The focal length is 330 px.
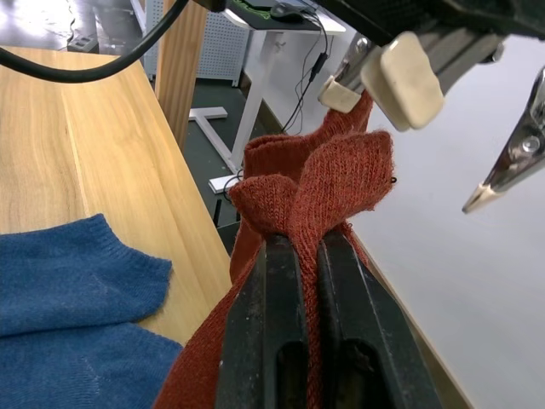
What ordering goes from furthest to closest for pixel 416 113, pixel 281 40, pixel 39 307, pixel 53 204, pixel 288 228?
pixel 281 40, pixel 53 204, pixel 39 307, pixel 416 113, pixel 288 228

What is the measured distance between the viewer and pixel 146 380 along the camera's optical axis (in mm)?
204

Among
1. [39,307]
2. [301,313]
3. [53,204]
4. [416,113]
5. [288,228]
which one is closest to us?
[301,313]

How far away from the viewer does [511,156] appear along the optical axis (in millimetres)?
138

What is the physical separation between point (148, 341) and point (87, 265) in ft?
0.243

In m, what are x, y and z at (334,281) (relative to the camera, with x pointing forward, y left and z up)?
(0.066, -0.012, -0.016)

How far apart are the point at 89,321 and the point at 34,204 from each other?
130 mm

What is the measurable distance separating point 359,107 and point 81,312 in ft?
0.699

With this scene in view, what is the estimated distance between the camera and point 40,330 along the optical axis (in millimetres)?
202

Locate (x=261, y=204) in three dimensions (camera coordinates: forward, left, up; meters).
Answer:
(0.089, 0.003, -0.001)

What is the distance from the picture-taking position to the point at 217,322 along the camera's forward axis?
0.279 ft

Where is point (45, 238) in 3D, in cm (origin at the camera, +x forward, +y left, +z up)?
(24.6, 17.0, -2.7)

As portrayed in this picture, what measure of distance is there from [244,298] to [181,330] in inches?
7.77

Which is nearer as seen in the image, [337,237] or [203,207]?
[337,237]

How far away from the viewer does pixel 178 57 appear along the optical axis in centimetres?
43.5

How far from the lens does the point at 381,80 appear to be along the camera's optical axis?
0.107 m

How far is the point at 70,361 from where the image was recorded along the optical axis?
7.88 inches

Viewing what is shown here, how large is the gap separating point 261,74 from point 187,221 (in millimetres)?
891

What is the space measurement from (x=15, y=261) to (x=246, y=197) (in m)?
0.221

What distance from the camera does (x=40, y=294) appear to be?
0.217 m

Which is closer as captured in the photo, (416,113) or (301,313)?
(301,313)

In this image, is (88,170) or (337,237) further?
(88,170)

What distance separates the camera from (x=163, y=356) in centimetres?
21.6
